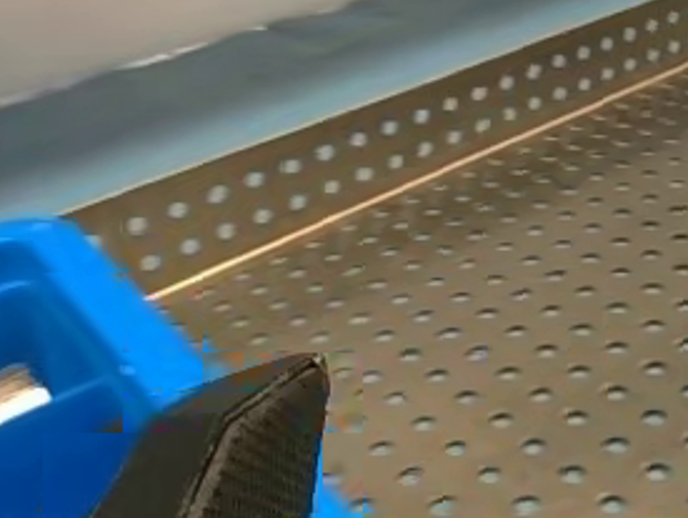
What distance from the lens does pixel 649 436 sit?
0.815ft

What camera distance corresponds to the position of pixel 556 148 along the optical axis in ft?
1.31

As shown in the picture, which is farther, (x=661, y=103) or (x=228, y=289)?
(x=661, y=103)

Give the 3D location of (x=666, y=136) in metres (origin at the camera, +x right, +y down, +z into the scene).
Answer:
(0.132, -0.050, 0.390)

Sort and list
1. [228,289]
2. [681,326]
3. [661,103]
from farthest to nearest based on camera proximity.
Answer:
[661,103]
[228,289]
[681,326]

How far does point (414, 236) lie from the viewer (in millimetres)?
359

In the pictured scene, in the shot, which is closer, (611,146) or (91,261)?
(91,261)

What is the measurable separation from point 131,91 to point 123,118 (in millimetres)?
40

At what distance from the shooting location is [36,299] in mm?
276

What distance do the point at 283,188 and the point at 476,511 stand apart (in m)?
0.18

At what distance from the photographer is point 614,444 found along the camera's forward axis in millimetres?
251

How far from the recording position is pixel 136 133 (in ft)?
1.65

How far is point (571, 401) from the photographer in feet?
0.87

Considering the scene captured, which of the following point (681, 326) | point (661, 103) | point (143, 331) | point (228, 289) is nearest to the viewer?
point (143, 331)

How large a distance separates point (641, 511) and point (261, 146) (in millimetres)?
211

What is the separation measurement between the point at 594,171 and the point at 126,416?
8.51 inches

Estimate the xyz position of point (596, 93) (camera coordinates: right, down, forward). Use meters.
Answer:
(0.116, -0.076, 0.441)

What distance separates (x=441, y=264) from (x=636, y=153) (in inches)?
4.00

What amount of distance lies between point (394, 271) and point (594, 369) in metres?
0.09

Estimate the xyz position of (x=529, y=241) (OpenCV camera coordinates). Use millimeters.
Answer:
(65, -6, 343)

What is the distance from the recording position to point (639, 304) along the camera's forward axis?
29.6cm

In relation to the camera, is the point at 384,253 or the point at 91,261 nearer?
the point at 91,261

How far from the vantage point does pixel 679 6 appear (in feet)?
1.53
